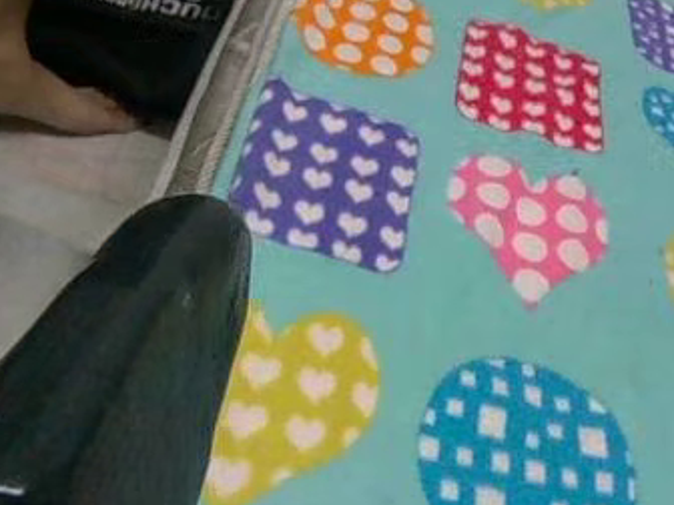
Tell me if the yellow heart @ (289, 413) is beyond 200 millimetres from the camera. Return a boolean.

True

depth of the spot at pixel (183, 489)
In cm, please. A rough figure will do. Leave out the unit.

9

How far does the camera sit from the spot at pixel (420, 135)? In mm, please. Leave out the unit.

586

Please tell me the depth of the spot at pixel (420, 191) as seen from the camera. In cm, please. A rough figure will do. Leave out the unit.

55

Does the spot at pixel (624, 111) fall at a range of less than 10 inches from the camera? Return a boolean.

False

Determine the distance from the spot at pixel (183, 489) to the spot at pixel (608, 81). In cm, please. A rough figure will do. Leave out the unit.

69

